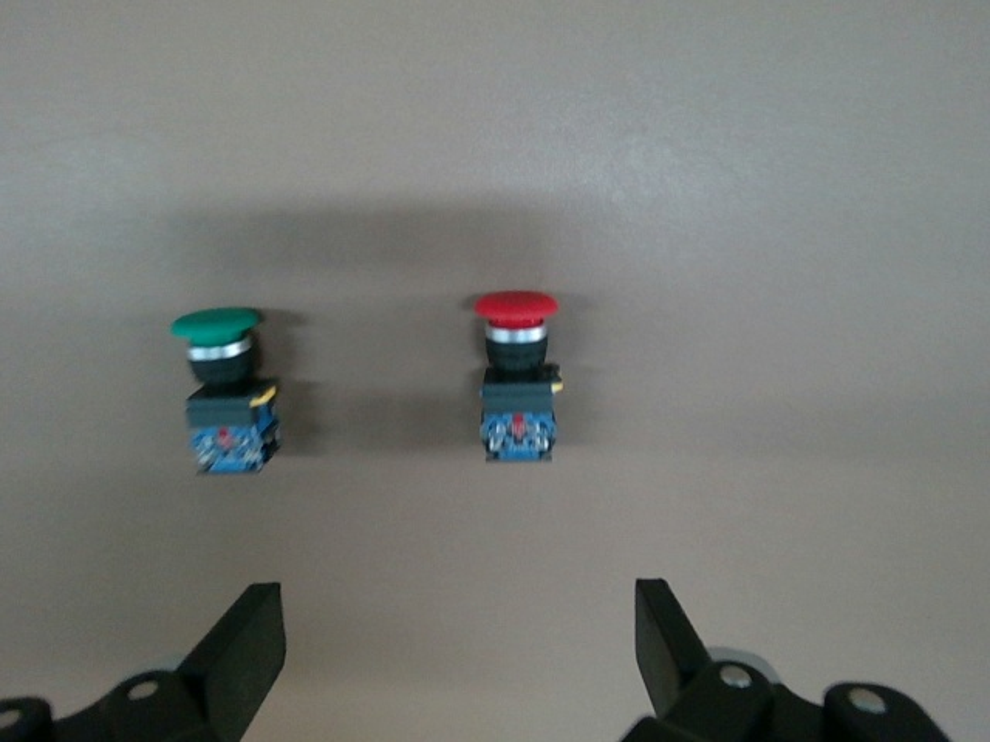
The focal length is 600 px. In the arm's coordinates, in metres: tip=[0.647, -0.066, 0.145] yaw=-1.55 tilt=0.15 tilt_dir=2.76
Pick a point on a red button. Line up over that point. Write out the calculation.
Red button: pixel (517, 379)
Spot straight below the gripper: (488, 431)
Offset right in the image ≈ 0.013 m
Offset up in the image ≈ 0.024 m
Image right, in the arm's axes = (cos(yaw), sin(yaw)) = (cos(-1.55), sin(-1.55)) = (0.021, -1.000)
Image up, in the arm's axes = (-sin(yaw), cos(yaw)) = (1.000, 0.021)
Move = offset right × image right + offset up × image up = 0.013 × (0.021, -1.000) + 0.024 × (1.000, 0.021) = (0.024, -0.012) m
New position = tip + move = (0.647, -0.066) + (0.024, -0.012) = (0.671, -0.078) m
Length of the move = √(0.024² + (-0.012)²) = 0.027 m
Lined up already (within 0.02 m)? 0.027 ≥ 0.02, so no
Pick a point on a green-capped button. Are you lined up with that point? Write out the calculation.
Green-capped button: pixel (221, 388)
Spot straight below the gripper: (488, 431)
Offset right in the image ≈ -0.135 m
Offset up in the image ≈ 0.018 m
Image right, in the arm's axes = (cos(yaw), sin(yaw)) = (cos(-1.55), sin(-1.55)) = (0.021, -1.000)
Image up, in the arm's axes = (-sin(yaw), cos(yaw)) = (1.000, 0.021)
Move = offset right × image right + offset up × image up = -0.135 × (0.021, -1.000) + 0.018 × (1.000, 0.021) = (0.015, 0.135) m
New position = tip + move = (0.647, -0.066) + (0.015, 0.135) = (0.662, 0.069) m
Length of the move = √(0.015² + 0.135²) = 0.136 m
Lined up (within 0.02 m)? 0.136 ≥ 0.02, so no
